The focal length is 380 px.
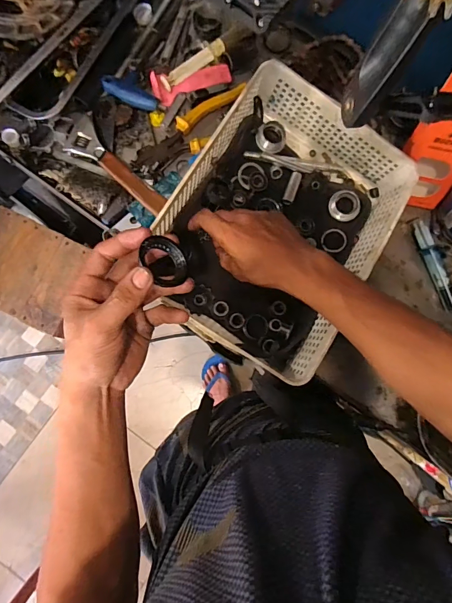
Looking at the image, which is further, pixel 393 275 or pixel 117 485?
pixel 393 275

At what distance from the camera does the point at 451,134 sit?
450 mm

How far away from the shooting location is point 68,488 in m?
0.340

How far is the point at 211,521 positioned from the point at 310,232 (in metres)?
0.376

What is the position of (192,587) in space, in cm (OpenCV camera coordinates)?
(-2.2, 19.0, 25.2)

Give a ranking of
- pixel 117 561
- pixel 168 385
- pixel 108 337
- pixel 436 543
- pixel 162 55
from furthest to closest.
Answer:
pixel 168 385 → pixel 162 55 → pixel 117 561 → pixel 108 337 → pixel 436 543

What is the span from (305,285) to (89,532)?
0.311 meters

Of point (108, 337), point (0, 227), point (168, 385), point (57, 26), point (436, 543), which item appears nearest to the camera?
point (436, 543)

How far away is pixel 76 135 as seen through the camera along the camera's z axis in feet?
1.783

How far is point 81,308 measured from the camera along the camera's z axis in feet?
1.090

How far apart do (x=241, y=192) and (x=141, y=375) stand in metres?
0.972

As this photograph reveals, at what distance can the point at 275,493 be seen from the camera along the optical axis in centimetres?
31.9

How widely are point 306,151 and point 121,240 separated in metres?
0.343

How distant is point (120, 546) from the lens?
1.163 feet

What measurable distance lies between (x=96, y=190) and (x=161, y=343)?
0.882m

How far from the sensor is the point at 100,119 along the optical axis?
556 mm

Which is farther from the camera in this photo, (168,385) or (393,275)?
(168,385)

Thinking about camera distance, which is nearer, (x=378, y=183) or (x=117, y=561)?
(x=117, y=561)

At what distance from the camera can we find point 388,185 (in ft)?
1.772

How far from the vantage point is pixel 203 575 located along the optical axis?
0.260m

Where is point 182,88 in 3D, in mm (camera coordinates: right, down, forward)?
(-64, -315, 560)

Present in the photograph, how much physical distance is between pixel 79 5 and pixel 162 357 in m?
1.038

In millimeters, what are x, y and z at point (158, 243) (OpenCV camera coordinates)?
(-60, -52, 338)
